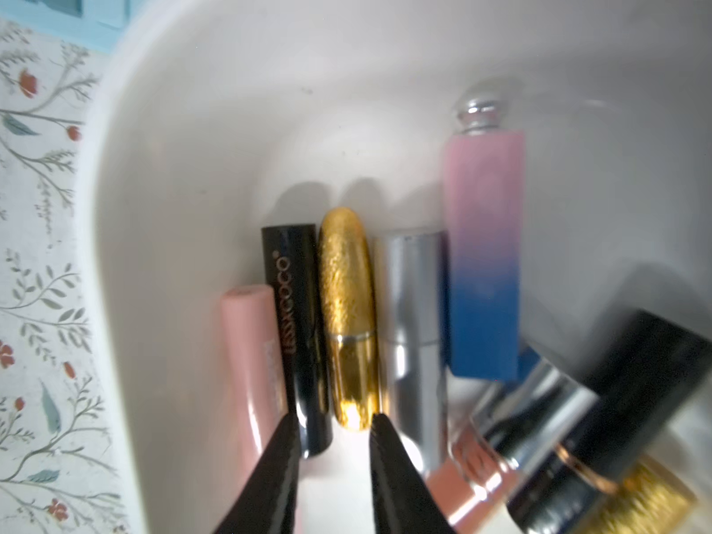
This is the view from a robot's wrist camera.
The camera is separated from the spot at column 500, row 285 by 91 mm.
In this photo, of the spot at column 14, row 231 and the spot at column 520, row 450, the more distant one is the spot at column 14, row 231.
The image puts the spot at column 436, row 211 at a depth of 107 mm.
Comparing how far the spot at column 72, row 106 and the spot at column 608, row 142 are from the camera, the farther is the spot at column 72, row 106.
The camera sees the spot at column 334, row 195 at a depth of 110 mm.
The spot at column 334, row 195 lies at a distance from the spot at column 436, row 211 of about 37 mm.
